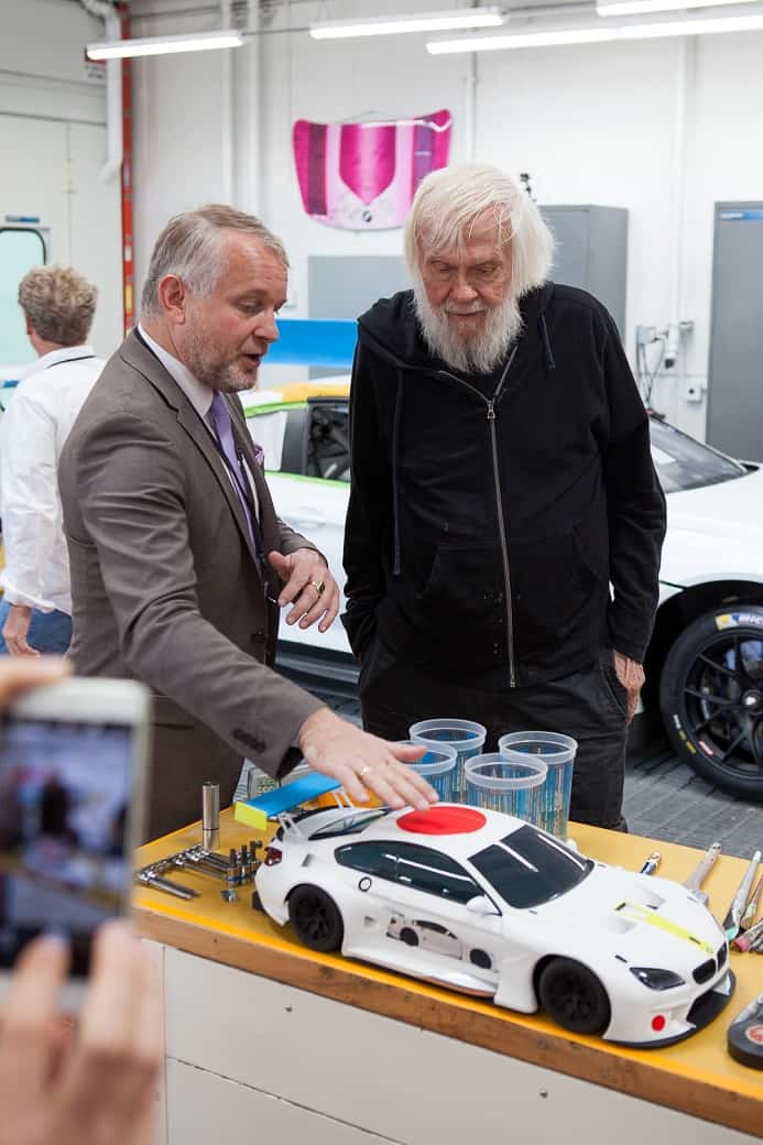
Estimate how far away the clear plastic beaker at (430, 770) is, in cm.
211.9
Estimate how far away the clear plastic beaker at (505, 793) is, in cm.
208.2
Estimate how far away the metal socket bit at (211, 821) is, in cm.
215.8
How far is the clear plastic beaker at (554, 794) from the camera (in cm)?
214.8
